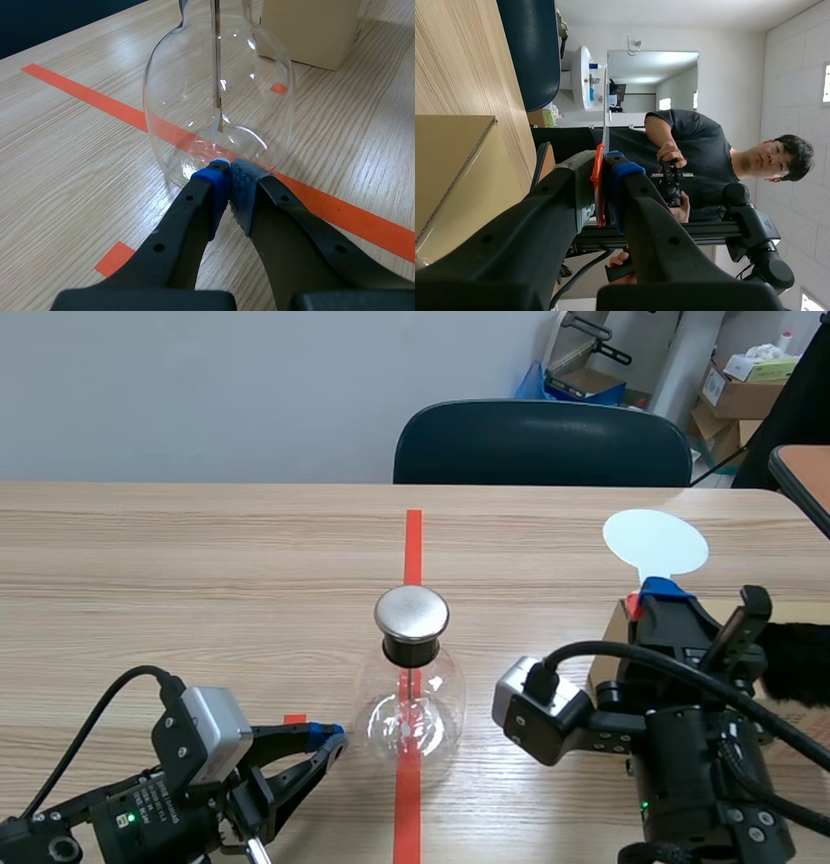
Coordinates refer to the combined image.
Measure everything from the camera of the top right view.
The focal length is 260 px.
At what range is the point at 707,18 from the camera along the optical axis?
7.584ft

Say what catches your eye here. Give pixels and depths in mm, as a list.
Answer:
- brown cardboard box (454, 169): 130 mm

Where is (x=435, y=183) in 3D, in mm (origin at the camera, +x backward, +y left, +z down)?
(-122, 93, 14)

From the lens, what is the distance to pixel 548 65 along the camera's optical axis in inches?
21.58

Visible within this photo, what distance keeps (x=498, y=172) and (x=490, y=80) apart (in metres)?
0.28

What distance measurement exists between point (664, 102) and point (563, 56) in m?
1.41

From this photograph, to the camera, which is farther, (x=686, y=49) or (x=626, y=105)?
(x=626, y=105)

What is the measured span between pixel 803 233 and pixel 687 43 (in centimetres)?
208.1

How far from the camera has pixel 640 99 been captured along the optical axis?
131.42 inches

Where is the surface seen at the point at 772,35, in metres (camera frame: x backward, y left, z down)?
(-2.487, -1.452, -1.187)

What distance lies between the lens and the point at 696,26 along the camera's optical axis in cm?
251.5

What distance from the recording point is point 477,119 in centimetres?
16.1

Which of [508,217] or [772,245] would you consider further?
[772,245]

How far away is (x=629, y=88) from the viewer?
10.884ft

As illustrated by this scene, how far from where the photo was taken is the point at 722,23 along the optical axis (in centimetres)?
240.4

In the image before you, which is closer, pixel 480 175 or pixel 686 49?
pixel 480 175

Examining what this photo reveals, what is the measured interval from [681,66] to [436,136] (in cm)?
298.0

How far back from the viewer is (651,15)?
2296 millimetres
